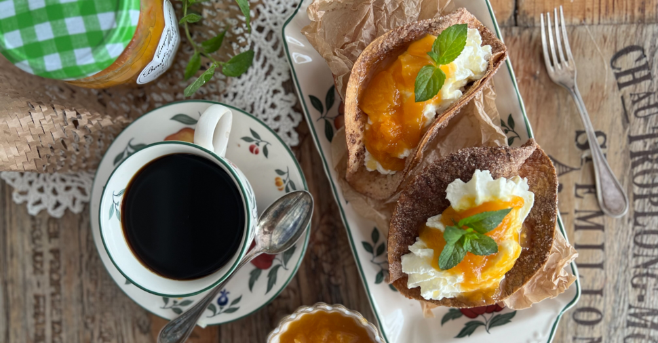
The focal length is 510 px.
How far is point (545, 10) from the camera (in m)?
0.381
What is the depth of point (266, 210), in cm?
34.0
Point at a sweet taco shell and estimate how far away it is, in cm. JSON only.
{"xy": [381, 61], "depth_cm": 34.7}
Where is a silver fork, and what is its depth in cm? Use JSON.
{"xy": [567, 79], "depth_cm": 37.8}
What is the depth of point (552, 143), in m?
0.385
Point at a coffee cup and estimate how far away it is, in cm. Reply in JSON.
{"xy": [125, 222], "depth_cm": 30.0}
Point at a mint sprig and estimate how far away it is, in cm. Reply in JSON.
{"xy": [439, 58], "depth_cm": 31.5}
